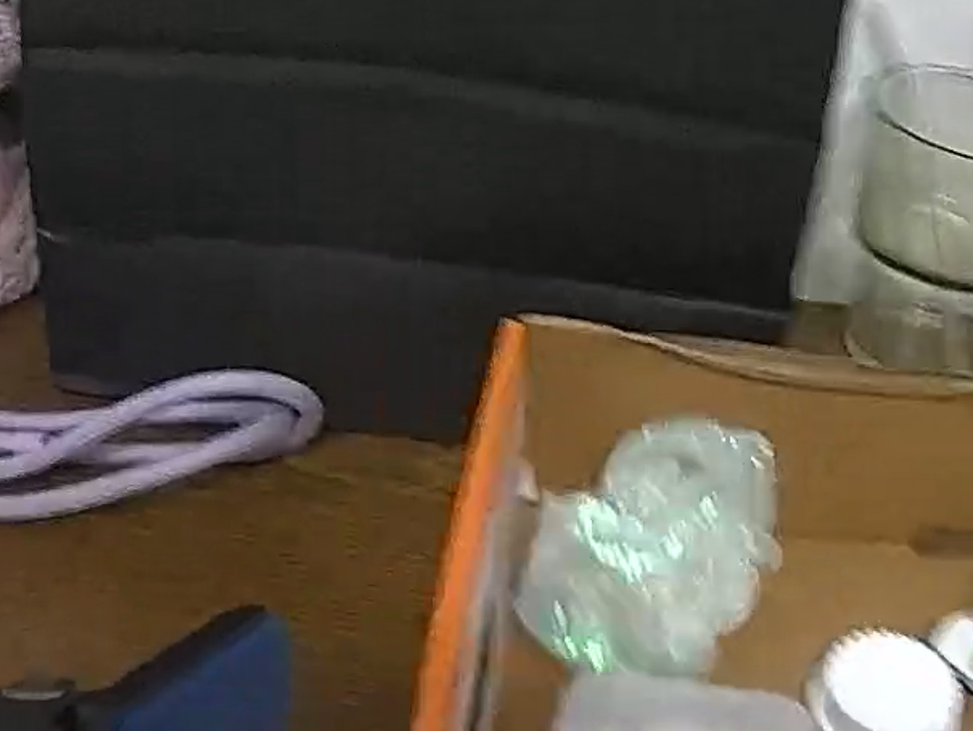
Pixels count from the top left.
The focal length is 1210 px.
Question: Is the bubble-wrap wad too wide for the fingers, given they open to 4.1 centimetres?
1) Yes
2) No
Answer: 1

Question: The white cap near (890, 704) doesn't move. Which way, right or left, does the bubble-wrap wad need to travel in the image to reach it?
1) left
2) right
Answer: 2

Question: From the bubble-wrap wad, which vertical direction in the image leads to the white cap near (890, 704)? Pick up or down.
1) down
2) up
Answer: 1

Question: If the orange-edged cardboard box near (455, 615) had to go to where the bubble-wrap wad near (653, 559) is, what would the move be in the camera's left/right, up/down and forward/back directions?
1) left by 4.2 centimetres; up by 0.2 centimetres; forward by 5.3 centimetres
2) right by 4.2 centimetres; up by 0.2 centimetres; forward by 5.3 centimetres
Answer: 2

